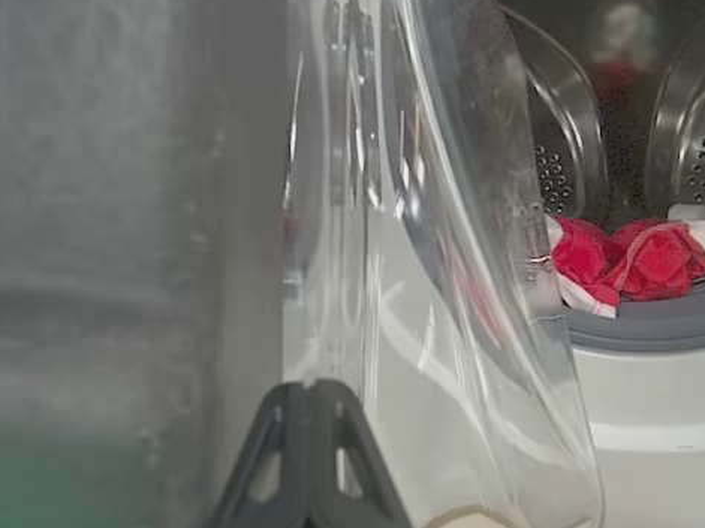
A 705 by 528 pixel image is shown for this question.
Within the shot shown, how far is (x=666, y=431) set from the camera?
552 mm

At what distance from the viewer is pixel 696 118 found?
0.80 m

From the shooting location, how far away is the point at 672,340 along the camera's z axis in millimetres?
527

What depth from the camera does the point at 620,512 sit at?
0.58 meters

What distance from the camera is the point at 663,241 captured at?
56.3 centimetres

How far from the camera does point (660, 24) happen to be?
2.516 ft

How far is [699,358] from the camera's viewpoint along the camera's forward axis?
1.735ft

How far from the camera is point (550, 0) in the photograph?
788 mm
